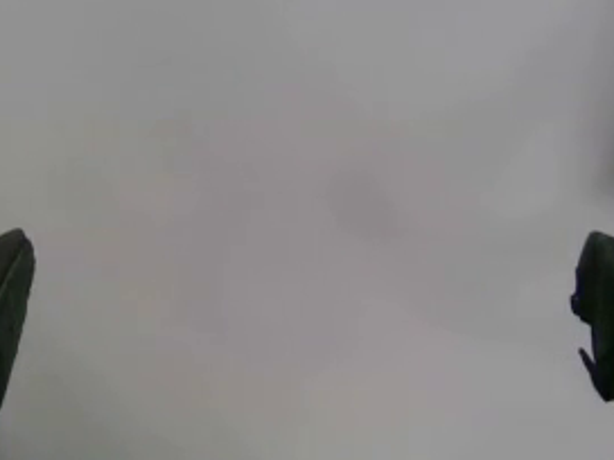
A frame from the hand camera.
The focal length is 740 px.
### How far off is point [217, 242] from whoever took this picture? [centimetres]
about 30.7 cm

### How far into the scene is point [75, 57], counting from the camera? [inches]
about 10.6 in

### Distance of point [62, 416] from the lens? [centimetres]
about 45.8 cm

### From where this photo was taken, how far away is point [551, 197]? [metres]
about 0.244 m

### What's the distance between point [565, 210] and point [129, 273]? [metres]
about 0.194 m

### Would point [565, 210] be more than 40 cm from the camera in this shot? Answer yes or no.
no

